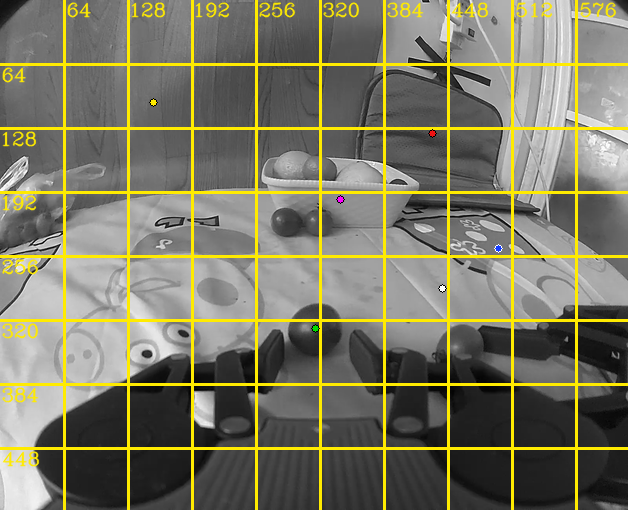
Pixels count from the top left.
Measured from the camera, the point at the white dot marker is 22.8 cm away.
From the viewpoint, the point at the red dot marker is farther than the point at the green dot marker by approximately 35.2 cm.
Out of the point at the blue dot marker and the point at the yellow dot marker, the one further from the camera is the point at the yellow dot marker.
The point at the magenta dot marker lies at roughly 28.7 cm from the camera.
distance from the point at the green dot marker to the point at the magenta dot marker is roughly 17.2 cm
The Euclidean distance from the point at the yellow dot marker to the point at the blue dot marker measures 53.5 cm.
